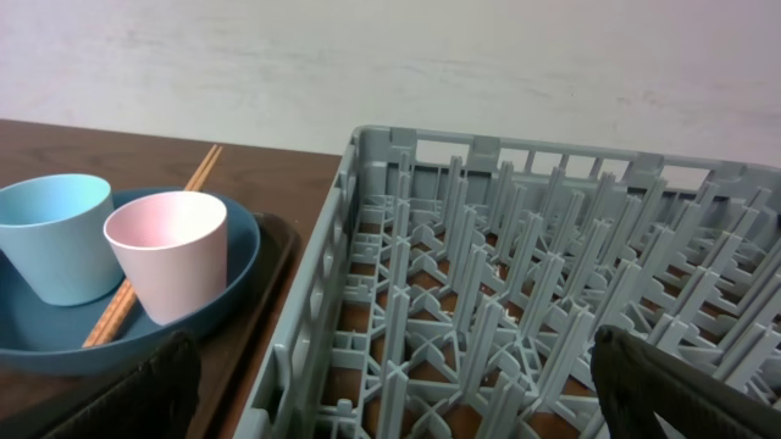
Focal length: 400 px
Q: In a selfie-style mirrored version of this photo, is the pink cup at column 166, row 231 on the left side?
[A] no
[B] yes
A: A
Q: Are both of these false from the camera's view: 'the pink cup at column 166, row 231 is right of the gripper' and 'the gripper is left of the pink cup at column 166, row 231'?
[A] yes
[B] no
A: A
